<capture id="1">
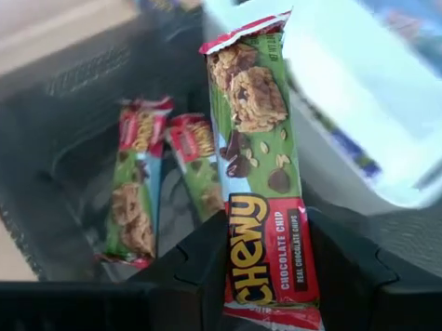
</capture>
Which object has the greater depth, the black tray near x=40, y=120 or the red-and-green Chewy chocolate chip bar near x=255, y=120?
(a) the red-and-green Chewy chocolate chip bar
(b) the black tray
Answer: b
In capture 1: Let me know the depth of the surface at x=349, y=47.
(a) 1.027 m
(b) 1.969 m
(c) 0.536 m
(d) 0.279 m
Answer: d
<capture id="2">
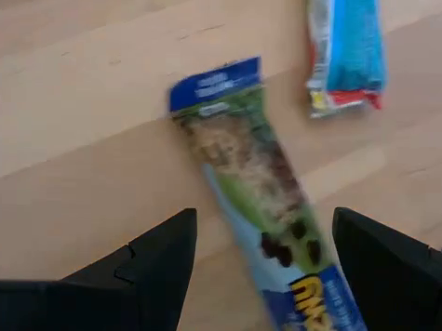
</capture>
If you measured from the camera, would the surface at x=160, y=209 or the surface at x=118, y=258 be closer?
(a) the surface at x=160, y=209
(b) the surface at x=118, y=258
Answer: b
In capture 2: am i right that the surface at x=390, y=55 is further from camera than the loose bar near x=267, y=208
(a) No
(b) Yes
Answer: b
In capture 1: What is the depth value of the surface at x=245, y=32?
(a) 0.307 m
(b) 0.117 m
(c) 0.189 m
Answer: b
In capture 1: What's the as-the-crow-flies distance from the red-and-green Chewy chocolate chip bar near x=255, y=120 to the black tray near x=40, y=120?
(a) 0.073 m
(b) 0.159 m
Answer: b
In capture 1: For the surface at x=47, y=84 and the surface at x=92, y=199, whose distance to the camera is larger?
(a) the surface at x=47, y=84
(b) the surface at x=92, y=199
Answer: b
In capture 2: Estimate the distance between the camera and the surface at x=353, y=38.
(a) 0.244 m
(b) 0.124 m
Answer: b
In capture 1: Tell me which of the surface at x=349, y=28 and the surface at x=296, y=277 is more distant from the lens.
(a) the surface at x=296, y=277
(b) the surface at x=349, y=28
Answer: b
